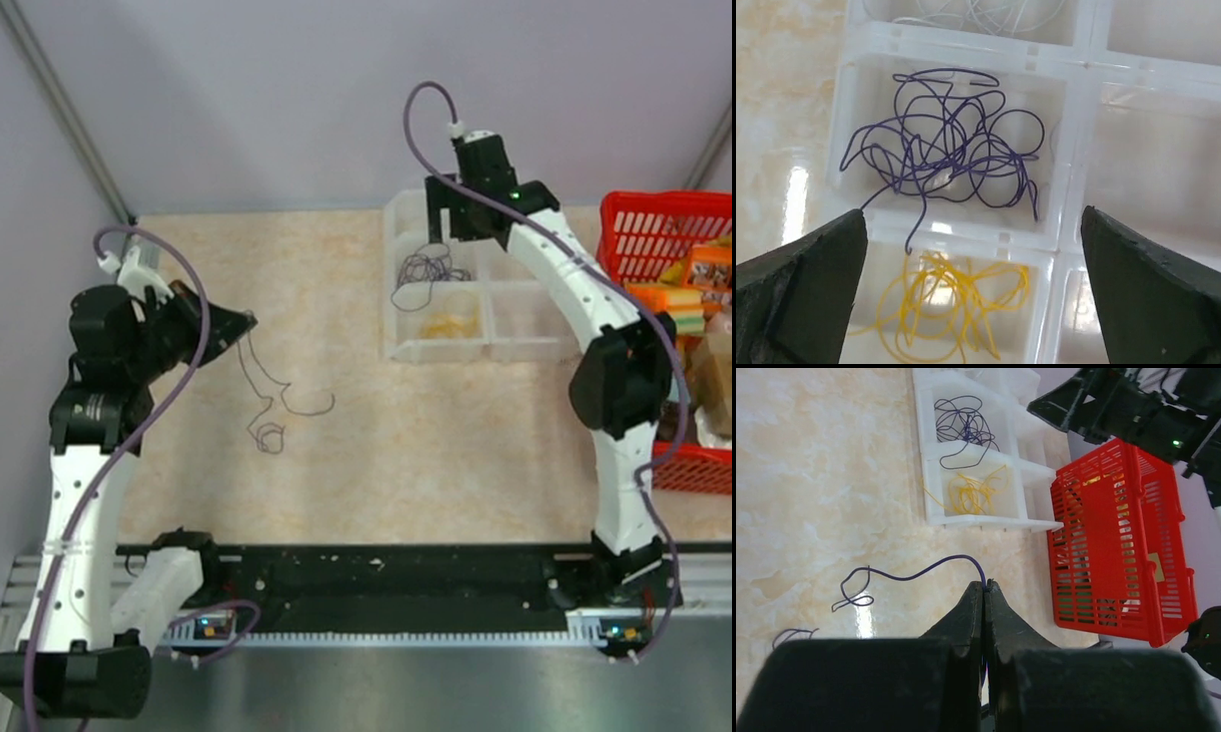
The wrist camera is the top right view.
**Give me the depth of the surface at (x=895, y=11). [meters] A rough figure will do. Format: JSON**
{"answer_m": 0.32}

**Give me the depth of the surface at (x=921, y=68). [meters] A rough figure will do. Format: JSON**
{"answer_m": 0.26}

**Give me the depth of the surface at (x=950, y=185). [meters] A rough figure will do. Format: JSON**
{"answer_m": 0.33}

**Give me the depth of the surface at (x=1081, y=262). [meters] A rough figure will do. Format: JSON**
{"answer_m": 0.25}

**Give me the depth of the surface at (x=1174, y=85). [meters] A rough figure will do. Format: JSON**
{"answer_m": 0.24}

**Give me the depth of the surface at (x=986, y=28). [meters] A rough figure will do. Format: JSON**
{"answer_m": 0.32}

